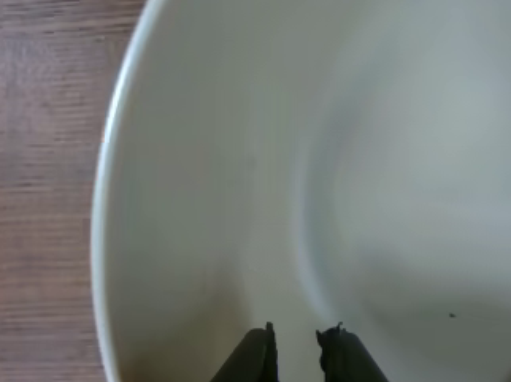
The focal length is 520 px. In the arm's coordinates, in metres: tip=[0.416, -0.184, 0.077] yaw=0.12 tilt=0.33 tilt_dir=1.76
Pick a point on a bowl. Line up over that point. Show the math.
Bowl: at (457, 149)
Spot straight below the gripper: (312, 242)
Gap right in the image ≈ 0.041 m
Gap up in the image ≈ 0.036 m
Image right, in the arm's axes = (cos(yaw), sin(yaw)) = (cos(0.12), sin(0.12)) = (0.993, 0.120)
Image up, in the arm's axes = (-sin(yaw), cos(yaw)) = (-0.120, 0.993)
Move = gap right * image right + gap up * image up = 0.041 * (0.993, 0.120) + 0.036 * (-0.120, 0.993) = (0.036, 0.041) m
Goal = tip + move = (0.416, -0.184) + (0.036, 0.041) = (0.452, -0.143) m
Distance to move = sqrt(0.036^2 + 0.041^2) = 0.055 m
Lined up before moving (within 0.02 m)? 0.055 >= 0.02, so no
